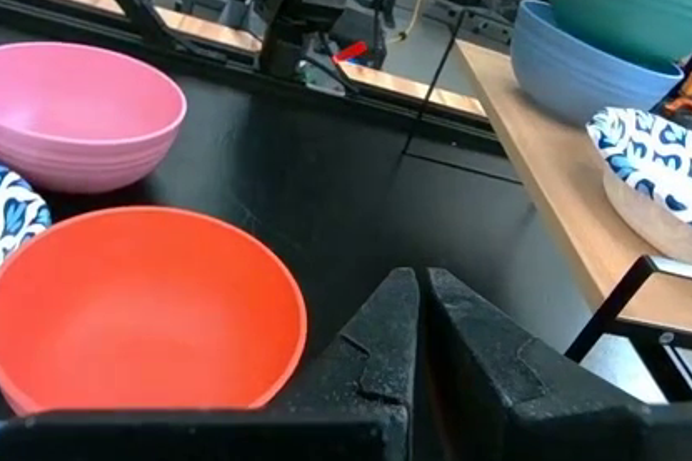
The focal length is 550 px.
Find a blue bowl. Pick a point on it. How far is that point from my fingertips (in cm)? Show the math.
Where the fingertips would meet: pixel (432, 303), depth ≈ 10.9 cm
Blue bowl: pixel (572, 75), depth ≈ 43.3 cm
Forward = object depth - fingertip depth = 43.3 - 10.9 = 32.4 cm
Right of the fingertips ≈ 14.4 cm
Down from the fingertips ≈ -12.5 cm
Distance = √(forward² + right² + down²) = √(32.4² + 14.4² + (-12.5)²) = 37.6 cm
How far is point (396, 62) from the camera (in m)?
3.15
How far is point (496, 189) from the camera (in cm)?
65.5
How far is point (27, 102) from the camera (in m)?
0.43
